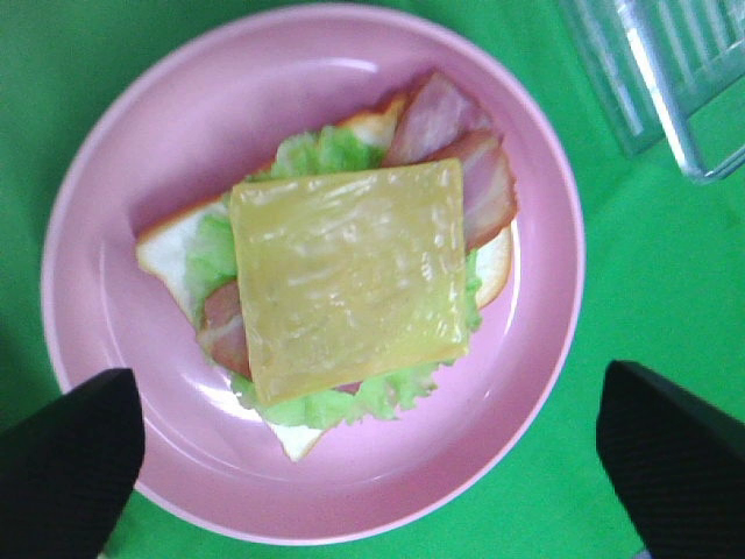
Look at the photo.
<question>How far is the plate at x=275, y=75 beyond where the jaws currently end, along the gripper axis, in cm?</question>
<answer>It's 12.2 cm.</answer>
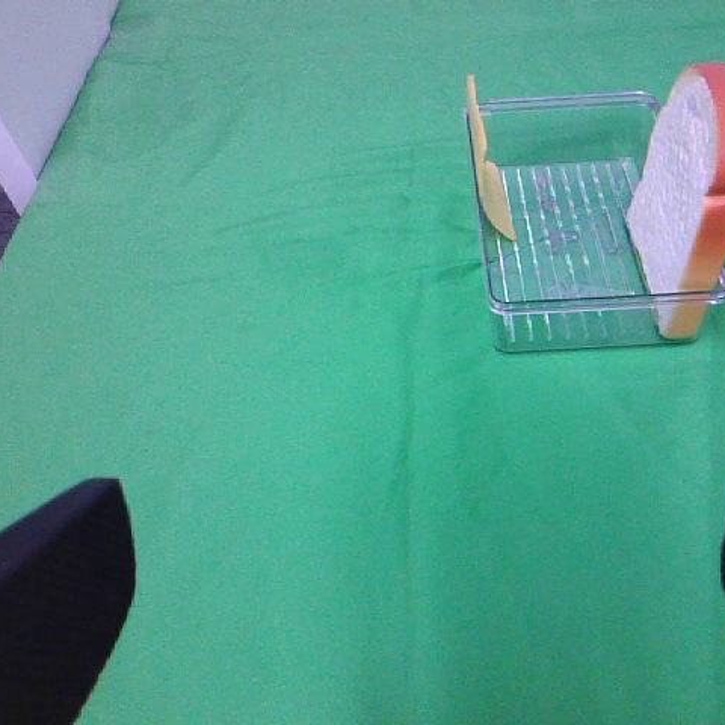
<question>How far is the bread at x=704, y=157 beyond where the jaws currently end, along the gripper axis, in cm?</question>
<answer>It's 26.9 cm.</answer>
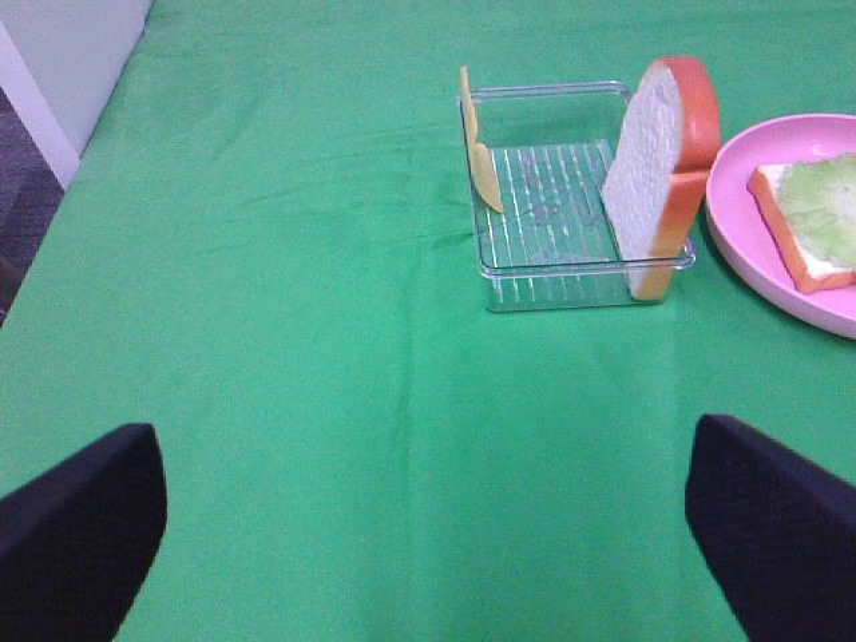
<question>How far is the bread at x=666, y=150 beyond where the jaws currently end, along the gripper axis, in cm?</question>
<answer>It's 27.4 cm.</answer>
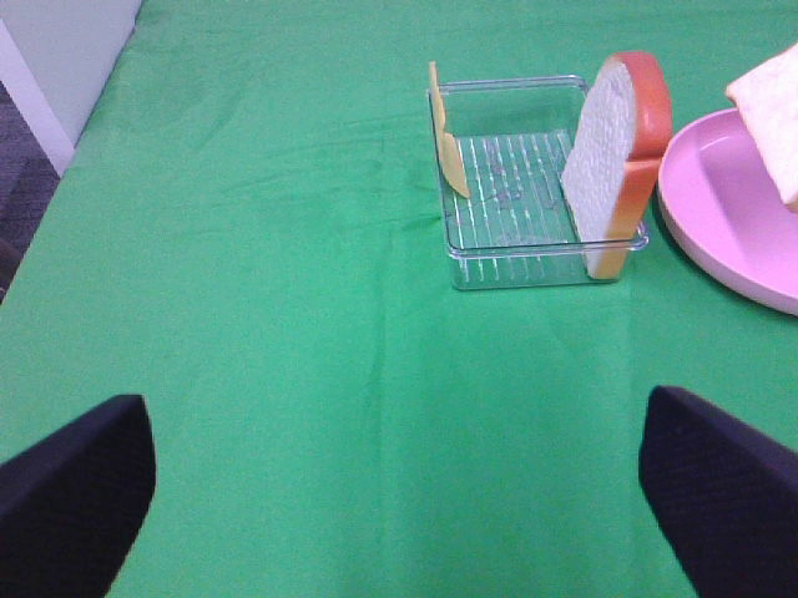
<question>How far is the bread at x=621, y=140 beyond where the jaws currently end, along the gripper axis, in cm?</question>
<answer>It's 27.4 cm.</answer>
